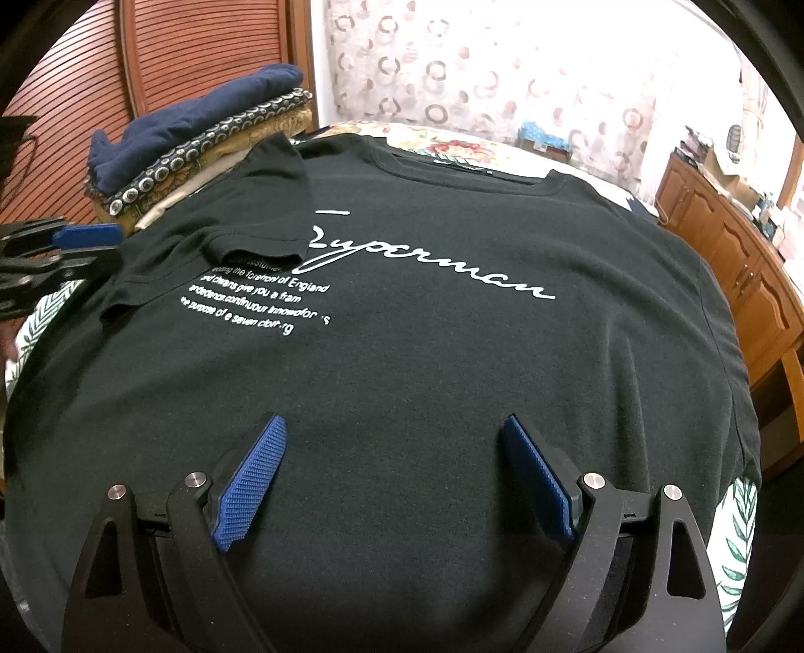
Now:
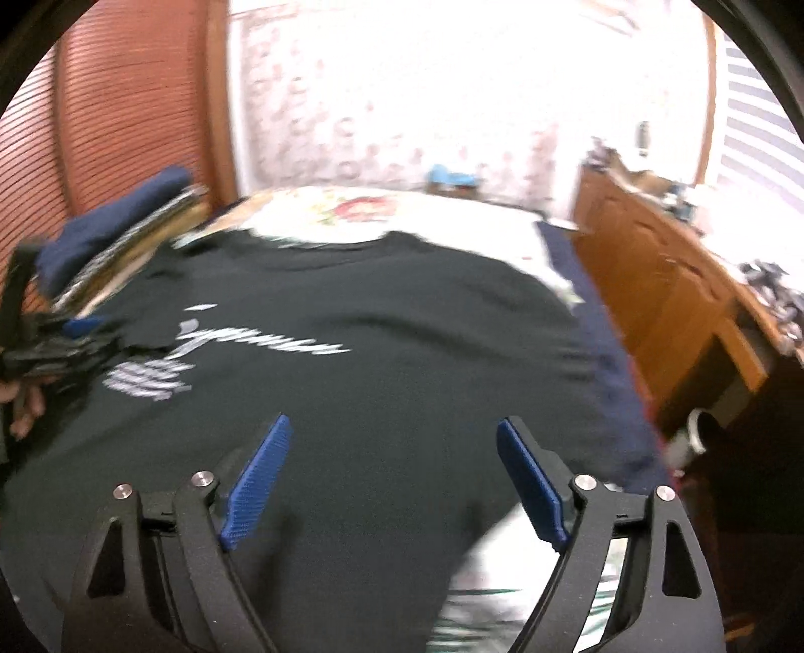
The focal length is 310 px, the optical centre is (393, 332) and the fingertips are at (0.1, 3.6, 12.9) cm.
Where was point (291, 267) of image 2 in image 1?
[450, 185]
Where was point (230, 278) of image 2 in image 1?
[368, 184]
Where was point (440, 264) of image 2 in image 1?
[623, 220]
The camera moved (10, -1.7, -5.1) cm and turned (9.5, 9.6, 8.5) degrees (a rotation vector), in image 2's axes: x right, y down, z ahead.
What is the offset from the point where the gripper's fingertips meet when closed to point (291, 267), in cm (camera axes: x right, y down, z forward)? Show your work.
Same point in image 1: (450, 185)
Lens distortion: too large to triangulate
Depth by eye ≈ 30.4 cm
Right of the camera ≈ -10.5 cm
Down from the camera ≈ -6.8 cm
Offset = (right, down, depth) - fingertips = (-10.5, -6.8, 30.4) - (0.1, 3.6, 12.9) = (-10.6, -10.4, 17.5) cm
Would closing now pinch that exact spot? no
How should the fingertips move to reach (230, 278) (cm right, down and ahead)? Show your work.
Same point in image 1: (368, 184)
Lens distortion: too large to triangulate
Depth by eye ≈ 29.4 cm
Right of the camera ≈ -17.3 cm
Down from the camera ≈ -5.8 cm
Offset = (right, down, depth) - fingertips = (-17.3, -5.8, 29.4) - (0.1, 3.6, 12.9) = (-17.4, -9.4, 16.5) cm
Would closing now pinch that exact spot? no
